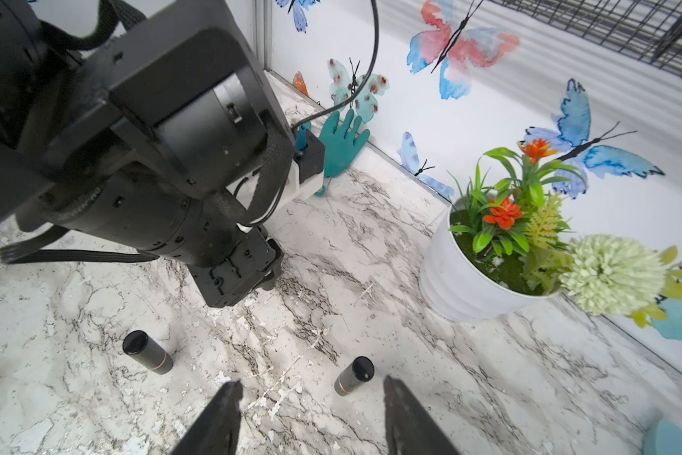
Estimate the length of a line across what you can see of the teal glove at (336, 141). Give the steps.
True span ≈ 8.3 cm
Opposite edges: (321, 131), (356, 156)
Apparent span = √((356 − 321)² + (156 − 131)²) = 43 px
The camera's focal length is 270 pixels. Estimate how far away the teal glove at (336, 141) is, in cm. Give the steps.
Distance from the camera = focal length × true span / apparent span = 270 × 8.3 / 43 = 52.1 cm
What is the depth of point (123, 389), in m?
0.27
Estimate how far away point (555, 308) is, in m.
0.39
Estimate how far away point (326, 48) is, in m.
0.56
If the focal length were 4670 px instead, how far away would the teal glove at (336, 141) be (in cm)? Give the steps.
Distance from the camera = focal length × true span / apparent span = 4670 × 8.3 / 43 = 901.4 cm
